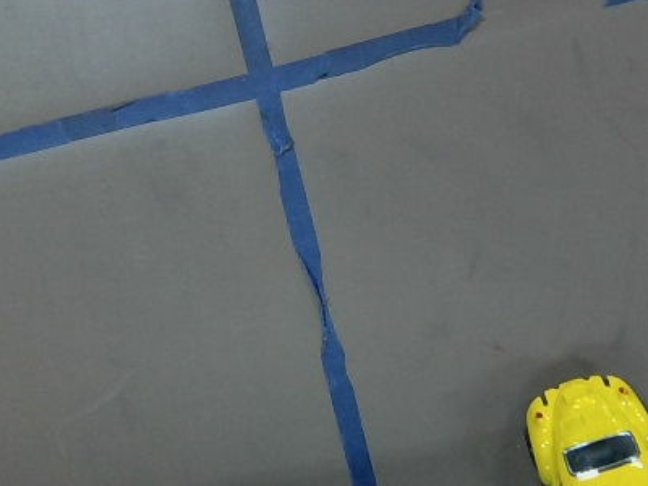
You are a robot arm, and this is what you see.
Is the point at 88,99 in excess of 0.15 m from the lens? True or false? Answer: True.
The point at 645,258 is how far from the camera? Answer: It's 0.288 m away.
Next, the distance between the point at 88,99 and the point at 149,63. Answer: About 0.030 m.
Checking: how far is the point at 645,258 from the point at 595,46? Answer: I'd say 0.085 m.
